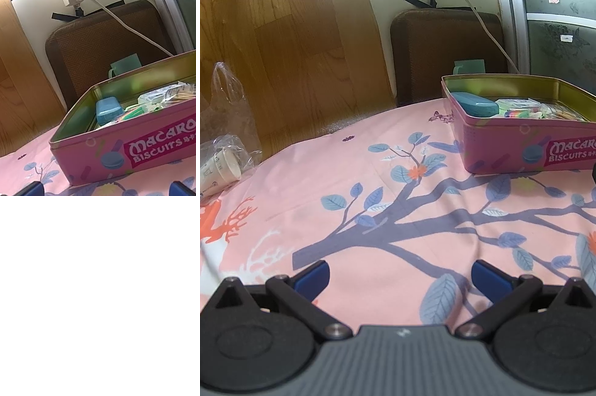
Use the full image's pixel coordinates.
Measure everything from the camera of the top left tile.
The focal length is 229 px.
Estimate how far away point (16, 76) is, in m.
0.596
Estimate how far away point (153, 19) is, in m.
0.651
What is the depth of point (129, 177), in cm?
28.2
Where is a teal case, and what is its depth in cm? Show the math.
Position in the image: (109, 110)
Opposite edges: (95, 115), (120, 104)
Size in pixels = sqrt((120 - 95)^2 + (115 - 104)^2) = 27 px
Actual size ≈ 5.0 cm
Depth = focal length * actual size / size in pixels = 229 * 5.0 / 27 = 42.4 cm
